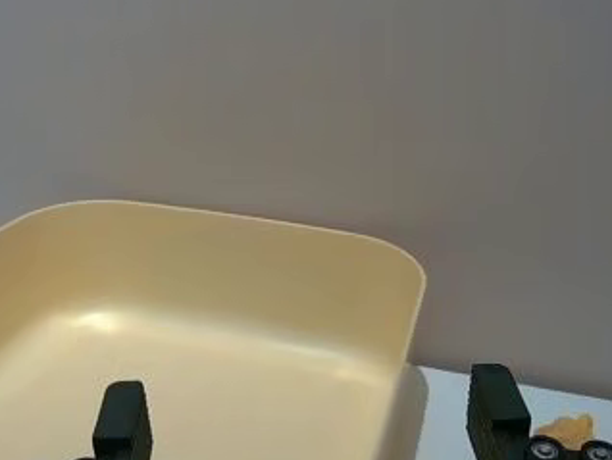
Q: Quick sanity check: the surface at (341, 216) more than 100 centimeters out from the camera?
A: no
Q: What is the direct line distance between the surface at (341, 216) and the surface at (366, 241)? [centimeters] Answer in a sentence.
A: The distance separating the surface at (341, 216) and the surface at (366, 241) is roughly 2.1 centimeters.
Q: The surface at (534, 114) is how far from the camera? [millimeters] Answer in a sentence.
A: In camera coordinates, the surface at (534, 114) has a depth of 382 millimeters.
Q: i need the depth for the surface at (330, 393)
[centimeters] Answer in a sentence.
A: From where the picture was taken, the surface at (330, 393) is about 43.0 centimeters away.
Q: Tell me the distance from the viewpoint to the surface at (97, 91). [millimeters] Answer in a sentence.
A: Relative to the camera, the surface at (97, 91) sits at a depth of 448 millimeters.
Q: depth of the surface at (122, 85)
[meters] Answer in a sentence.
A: The surface at (122, 85) appears at a camera distance of 0.441 meters.
